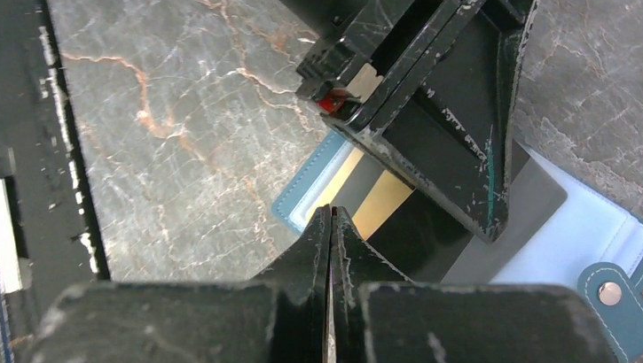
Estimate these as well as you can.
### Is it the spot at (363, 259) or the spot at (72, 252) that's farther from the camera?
spot at (72, 252)

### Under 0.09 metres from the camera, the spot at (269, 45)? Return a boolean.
False

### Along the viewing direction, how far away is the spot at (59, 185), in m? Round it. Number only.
0.23

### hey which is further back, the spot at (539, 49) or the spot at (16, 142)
spot at (16, 142)

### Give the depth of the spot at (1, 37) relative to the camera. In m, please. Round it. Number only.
0.26

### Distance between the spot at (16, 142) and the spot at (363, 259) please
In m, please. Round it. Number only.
0.26

